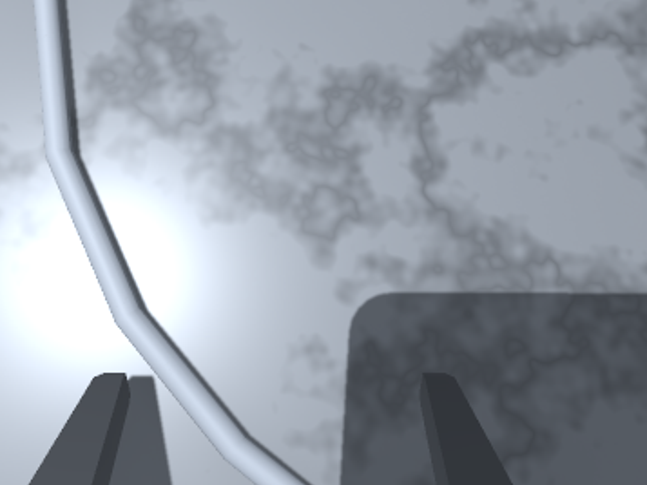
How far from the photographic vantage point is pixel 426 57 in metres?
0.136

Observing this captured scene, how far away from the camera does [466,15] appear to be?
139 millimetres

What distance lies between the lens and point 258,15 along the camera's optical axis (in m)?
0.135

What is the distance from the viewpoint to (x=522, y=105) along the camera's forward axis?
137 mm

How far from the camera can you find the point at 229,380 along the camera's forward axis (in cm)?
12.4

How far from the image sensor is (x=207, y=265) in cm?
12.7

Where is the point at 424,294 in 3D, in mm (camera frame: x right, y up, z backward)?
(20, -10, -129)

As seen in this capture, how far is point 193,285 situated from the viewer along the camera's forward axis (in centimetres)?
12.6

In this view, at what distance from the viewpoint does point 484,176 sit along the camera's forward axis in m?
0.134

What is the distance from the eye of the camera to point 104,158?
12.8 cm
